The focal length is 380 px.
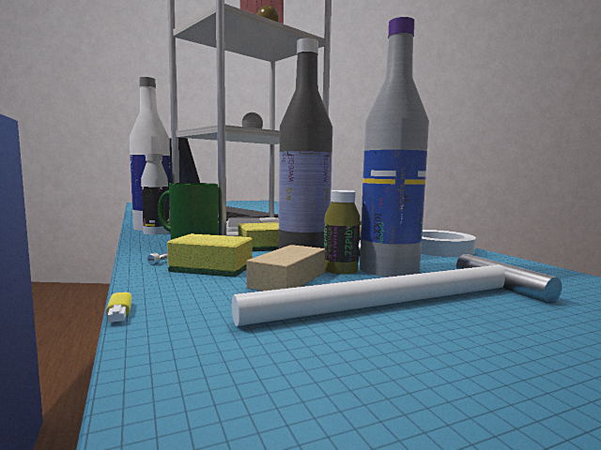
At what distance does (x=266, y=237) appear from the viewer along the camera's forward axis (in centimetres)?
59.1

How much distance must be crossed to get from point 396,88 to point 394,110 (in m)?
0.03

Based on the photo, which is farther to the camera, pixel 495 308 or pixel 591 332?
pixel 495 308

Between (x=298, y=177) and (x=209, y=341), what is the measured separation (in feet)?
0.95

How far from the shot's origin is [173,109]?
2.400 ft

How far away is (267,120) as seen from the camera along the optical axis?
2.85 m

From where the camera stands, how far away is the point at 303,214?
0.53 metres

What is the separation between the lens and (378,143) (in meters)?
0.45

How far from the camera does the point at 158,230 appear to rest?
0.72 metres

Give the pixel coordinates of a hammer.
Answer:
[393, 291]

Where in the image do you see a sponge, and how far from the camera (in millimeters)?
(209, 254), 449 millimeters

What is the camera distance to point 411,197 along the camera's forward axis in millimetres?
448

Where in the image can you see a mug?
[191,209]

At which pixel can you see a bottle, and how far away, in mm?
(394, 165), 441 mm

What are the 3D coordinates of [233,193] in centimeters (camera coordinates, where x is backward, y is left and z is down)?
(-293.4, 51.3, -24.1)

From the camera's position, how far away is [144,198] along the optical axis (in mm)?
718

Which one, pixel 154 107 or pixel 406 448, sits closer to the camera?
pixel 406 448

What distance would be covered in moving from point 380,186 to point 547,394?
0.28 metres

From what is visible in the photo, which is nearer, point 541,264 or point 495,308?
point 495,308

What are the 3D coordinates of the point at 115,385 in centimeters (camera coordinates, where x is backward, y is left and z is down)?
(-22.0, 10.7, 9.3)

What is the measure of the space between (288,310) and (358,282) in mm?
73
